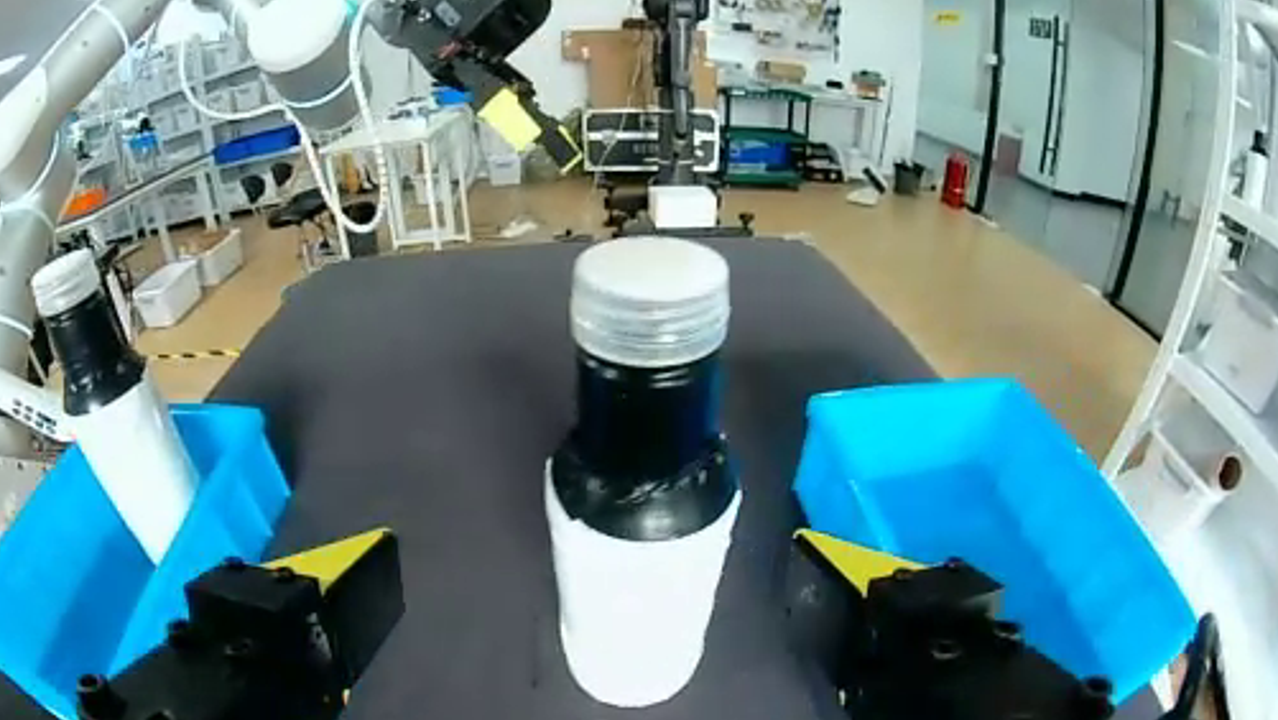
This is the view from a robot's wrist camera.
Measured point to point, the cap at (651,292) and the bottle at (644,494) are 57 mm apart.
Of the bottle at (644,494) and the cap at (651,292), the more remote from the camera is the bottle.
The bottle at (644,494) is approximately 56 mm in width.
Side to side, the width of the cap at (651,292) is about 38 mm.
